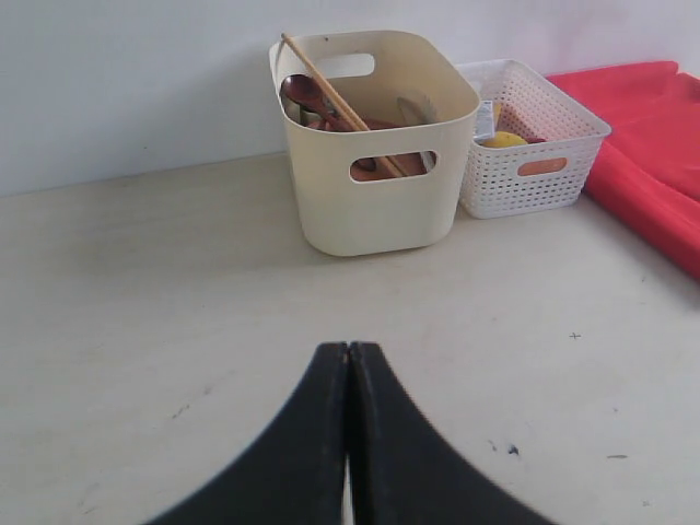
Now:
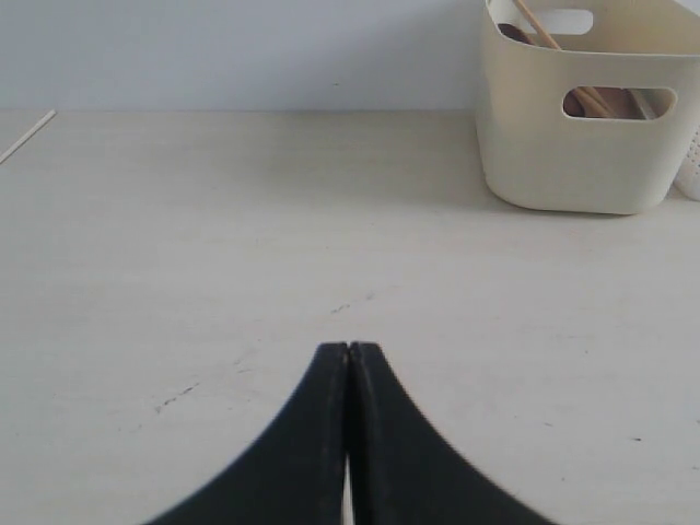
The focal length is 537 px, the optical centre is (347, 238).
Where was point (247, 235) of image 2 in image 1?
[72, 348]
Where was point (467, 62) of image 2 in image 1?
[271, 112]
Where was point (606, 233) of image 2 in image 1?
[411, 268]
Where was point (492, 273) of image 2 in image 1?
[320, 334]
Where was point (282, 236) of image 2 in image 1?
[111, 340]
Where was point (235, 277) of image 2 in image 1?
[66, 402]
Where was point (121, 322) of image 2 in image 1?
out of view
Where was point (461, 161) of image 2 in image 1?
[281, 213]
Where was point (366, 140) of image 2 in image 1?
[187, 204]
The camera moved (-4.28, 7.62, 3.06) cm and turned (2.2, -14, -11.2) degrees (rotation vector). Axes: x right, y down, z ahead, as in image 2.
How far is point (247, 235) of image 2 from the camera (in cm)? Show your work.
Same point in image 1: (72, 348)
Lens distortion: small
Corrected for the turn = (72, 348) rotated by (-2.2, 14, 11.2) degrees = (204, 320)
Parallax in y = 320 − 235 = 85 px
Pixels from centre = 320 − 238 = 82 px
Depth = (focal length × move down − pixels from centre × move ahead) ÷ parallax = (537 × 7.62 − 82 × 3.06) ÷ 85 = (4091.94 − 250.92) ÷ 85 = 3841.02 ÷ 85 = 45.2 cm
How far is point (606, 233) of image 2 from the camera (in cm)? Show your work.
Same point in image 1: (411, 268)
Lens distortion: small
Corrected for the turn = (411, 268) rotated by (-2.2, 14, 11.2) degrees = (541, 317)
Parallax in y = 317 − 233 = 84 px
Pixels from centre = 317 − 238 = 79 px
Depth = (focal length × move down − pixels from centre × move ahead) ÷ parallax = (537 × 7.62 − 79 × 3.06) ÷ 84 = (4091.94 − 241.74) ÷ 84 = 3850.2 ÷ 84 = 45.8 cm
